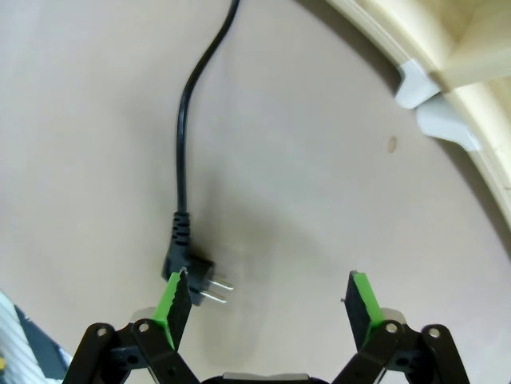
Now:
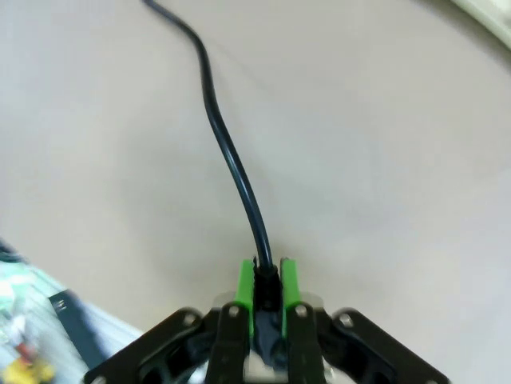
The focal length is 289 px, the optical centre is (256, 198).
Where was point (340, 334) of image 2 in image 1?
on the gripper
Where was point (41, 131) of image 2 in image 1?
[54, 195]
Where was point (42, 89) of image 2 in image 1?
[60, 141]
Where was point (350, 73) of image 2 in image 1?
[379, 243]
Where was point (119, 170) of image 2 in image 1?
[143, 276]
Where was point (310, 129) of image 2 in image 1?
[329, 286]
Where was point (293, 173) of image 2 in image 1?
[302, 317]
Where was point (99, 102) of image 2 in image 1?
[131, 197]
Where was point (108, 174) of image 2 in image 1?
[130, 275]
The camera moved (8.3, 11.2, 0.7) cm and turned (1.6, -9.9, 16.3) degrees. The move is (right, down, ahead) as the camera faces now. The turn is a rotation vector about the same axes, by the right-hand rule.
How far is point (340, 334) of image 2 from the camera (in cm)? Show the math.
Same point in image 1: it moves with the camera, so can't triangulate
Depth ≈ 9.0 cm
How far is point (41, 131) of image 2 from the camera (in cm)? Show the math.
Same point in image 1: (54, 195)
Lens distortion: too large to triangulate
Depth ≈ 22.3 cm
